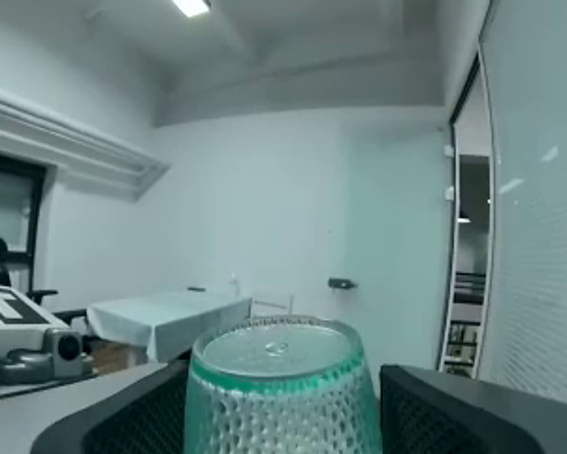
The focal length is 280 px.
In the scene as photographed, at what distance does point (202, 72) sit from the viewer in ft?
10.049

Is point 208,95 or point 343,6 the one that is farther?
point 208,95

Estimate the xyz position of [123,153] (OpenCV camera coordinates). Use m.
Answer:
(-1.658, -0.765, 2.675)

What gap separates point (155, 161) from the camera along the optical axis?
9.576 feet

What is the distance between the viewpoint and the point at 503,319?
0.899 m

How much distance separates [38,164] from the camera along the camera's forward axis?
2291 millimetres

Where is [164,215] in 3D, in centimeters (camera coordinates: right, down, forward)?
(-129.7, -12.4, 297.2)

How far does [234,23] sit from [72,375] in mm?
3155

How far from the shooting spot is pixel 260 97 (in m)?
2.729

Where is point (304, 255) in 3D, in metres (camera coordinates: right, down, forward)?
(0.176, 0.241, 2.400)

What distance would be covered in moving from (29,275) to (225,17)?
10.219 ft

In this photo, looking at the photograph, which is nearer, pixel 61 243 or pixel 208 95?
pixel 61 243

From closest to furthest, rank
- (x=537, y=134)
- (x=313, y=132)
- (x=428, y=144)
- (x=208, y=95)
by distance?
(x=537, y=134)
(x=428, y=144)
(x=313, y=132)
(x=208, y=95)

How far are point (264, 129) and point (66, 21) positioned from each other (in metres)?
2.286

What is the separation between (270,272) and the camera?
2490 mm

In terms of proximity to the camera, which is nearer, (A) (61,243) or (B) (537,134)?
(B) (537,134)

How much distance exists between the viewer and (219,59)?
3.000 meters

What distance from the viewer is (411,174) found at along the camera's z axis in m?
2.141

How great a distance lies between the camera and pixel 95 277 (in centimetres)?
270.9

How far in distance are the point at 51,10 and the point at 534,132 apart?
3.632 metres

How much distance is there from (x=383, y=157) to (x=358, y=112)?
0.477 metres

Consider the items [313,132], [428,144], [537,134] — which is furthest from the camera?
[313,132]

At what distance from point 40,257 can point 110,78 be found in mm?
1987
